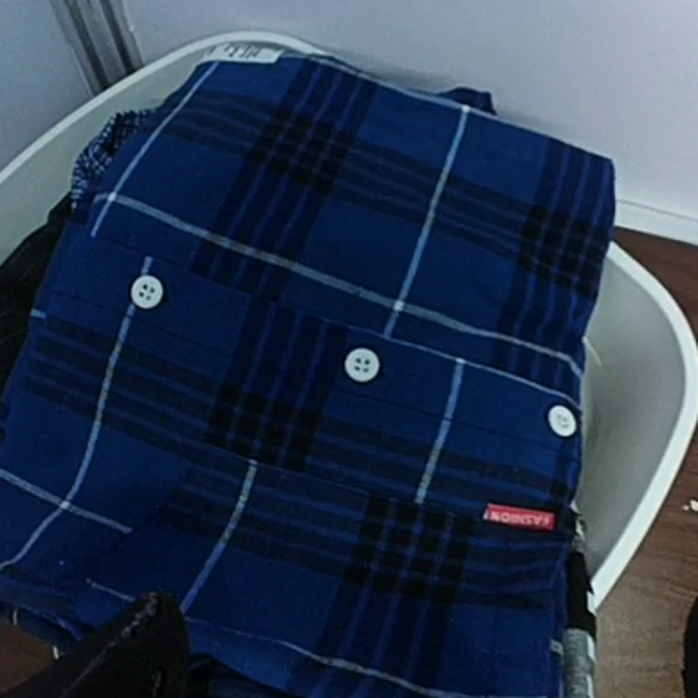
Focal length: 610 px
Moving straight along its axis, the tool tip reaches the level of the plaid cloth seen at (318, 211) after 6.9 inches.
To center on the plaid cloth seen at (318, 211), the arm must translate left.
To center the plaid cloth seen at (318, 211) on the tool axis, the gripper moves 1.9 inches to the left and 1.1 inches up.
